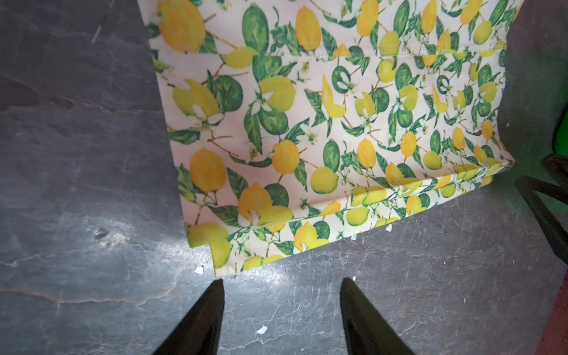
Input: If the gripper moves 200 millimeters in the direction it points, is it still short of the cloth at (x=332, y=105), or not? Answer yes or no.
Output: No
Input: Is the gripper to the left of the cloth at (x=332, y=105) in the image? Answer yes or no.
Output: Yes
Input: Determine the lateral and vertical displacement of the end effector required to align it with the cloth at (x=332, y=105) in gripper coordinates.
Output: Right by 40 millimeters; up by 64 millimeters
